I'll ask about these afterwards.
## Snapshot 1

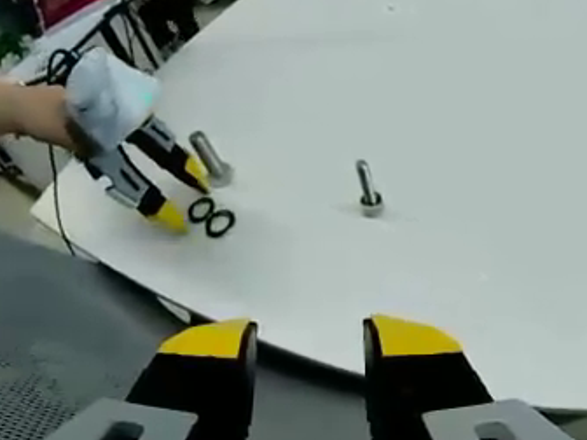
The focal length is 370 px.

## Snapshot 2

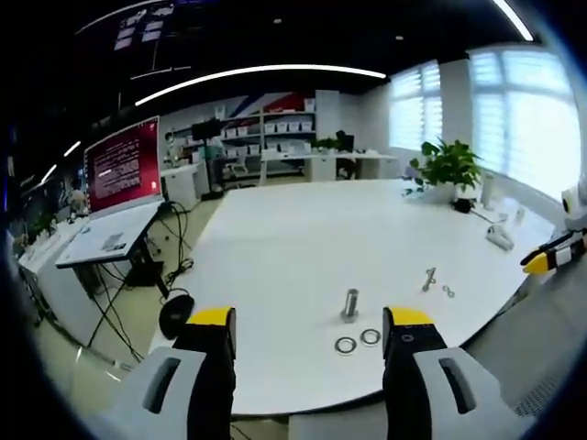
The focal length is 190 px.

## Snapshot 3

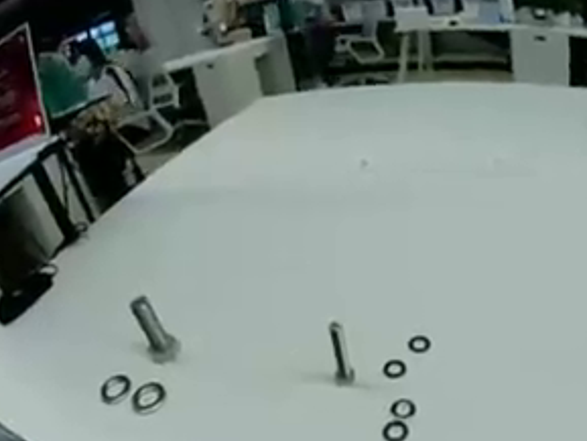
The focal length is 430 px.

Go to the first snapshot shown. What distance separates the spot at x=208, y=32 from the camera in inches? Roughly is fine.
Around 32 inches.

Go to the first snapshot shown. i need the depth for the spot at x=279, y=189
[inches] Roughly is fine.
About 15 inches.

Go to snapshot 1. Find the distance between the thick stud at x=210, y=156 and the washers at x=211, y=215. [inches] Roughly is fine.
Just about 3 inches.

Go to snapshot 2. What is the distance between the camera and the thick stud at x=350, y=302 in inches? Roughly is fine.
It's about 12 inches away.

